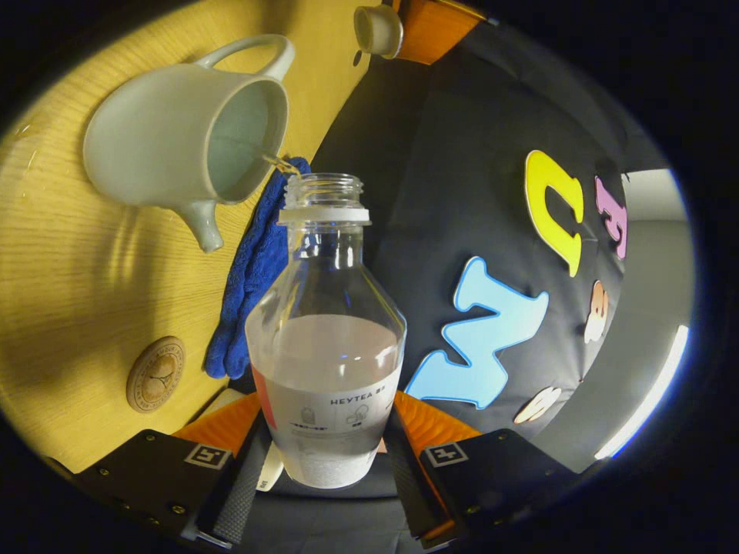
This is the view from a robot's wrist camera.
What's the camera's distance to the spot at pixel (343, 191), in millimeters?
Maybe 73 mm.
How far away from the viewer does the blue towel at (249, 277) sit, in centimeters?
It's roughly 27.8 cm from the lens.
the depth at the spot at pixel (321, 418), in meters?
The depth is 0.067 m.
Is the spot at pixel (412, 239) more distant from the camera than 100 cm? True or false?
False
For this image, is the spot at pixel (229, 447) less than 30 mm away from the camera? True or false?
False
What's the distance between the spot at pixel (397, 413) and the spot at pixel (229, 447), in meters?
Around 0.077 m.
